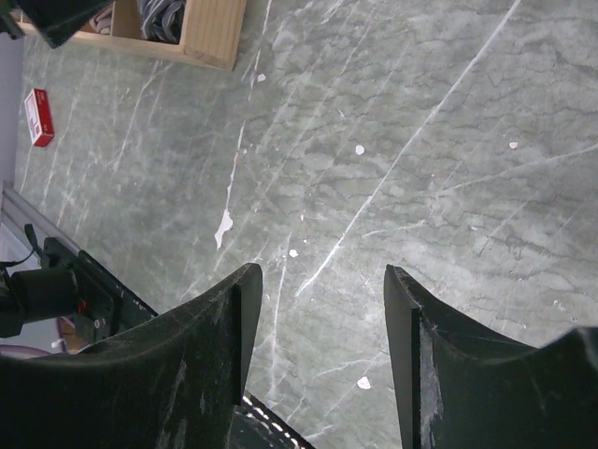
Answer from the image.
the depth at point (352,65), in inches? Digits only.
10.7

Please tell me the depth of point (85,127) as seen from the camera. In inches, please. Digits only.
20.7

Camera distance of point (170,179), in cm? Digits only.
41.5

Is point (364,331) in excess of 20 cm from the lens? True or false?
true

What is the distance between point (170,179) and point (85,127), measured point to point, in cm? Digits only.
19.2

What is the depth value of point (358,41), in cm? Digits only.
26.8

